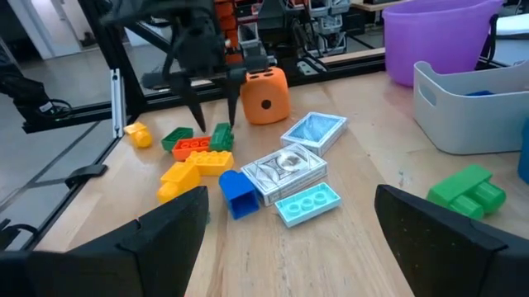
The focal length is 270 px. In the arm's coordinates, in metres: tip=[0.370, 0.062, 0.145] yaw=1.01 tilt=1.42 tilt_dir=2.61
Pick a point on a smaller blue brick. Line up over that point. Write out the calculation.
Smaller blue brick: pixel (316, 200)
Where the gripper would land: below the picture
Error right in the picture: about 0.020 m
Error up in the picture: about 0.138 m
Picture right, in the arm's axes = (cos(yaw), sin(yaw)) = (cos(1.01), sin(1.01)) = (0.532, 0.847)
Picture up, in the arm's axes = (-sin(yaw), cos(yaw)) = (-0.847, 0.532)
Move = error right * picture right + error up * picture up = 0.020 * (0.532, 0.847) + 0.138 * (-0.847, 0.532) = (-0.106, 0.090) m
New position = tip + move = (0.370, 0.062) + (-0.106, 0.090) = (0.264, 0.152) m
Distance to move = sqrt((-0.106)^2 + 0.090^2) = 0.139 m
Lined up already (within 0.02 m)? 0.139 >= 0.02, so no
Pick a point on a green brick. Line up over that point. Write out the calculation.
Green brick: pixel (183, 132)
Where the gripper would land: below the picture
Error right in the picture: about -0.174 m
Error up in the picture: about 0.320 m
Picture right, in the arm's axes = (cos(yaw), sin(yaw)) = (cos(1.01), sin(1.01)) = (0.532, 0.847)
Picture up, in the arm's axes = (-sin(yaw), cos(yaw)) = (-0.847, 0.532)
Move = error right * picture right + error up * picture up = -0.174 * (0.532, 0.847) + 0.320 * (-0.847, 0.532) = (-0.364, 0.023) m
New position = tip + move = (0.370, 0.062) + (-0.364, 0.023) = (0.006, 0.085) m
Distance to move = sqrt((-0.364)^2 + 0.023^2) = 0.365 m
Lined up already (within 0.02 m)? 0.365 >= 0.02, so no
